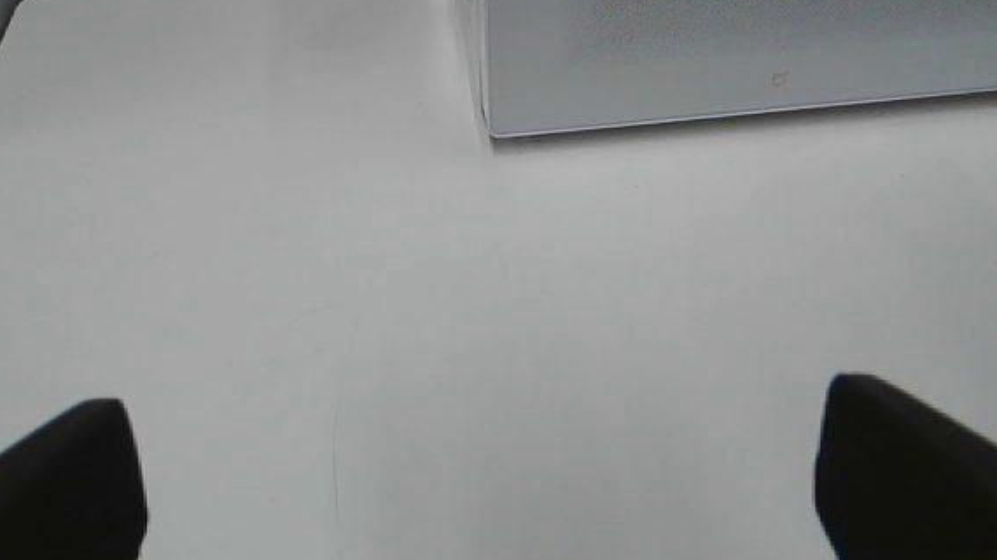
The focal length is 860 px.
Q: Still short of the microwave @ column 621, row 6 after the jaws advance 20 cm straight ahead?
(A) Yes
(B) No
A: A
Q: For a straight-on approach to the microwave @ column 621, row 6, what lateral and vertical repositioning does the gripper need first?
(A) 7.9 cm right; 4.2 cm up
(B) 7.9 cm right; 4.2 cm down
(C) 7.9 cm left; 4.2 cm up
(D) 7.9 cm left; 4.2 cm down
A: A
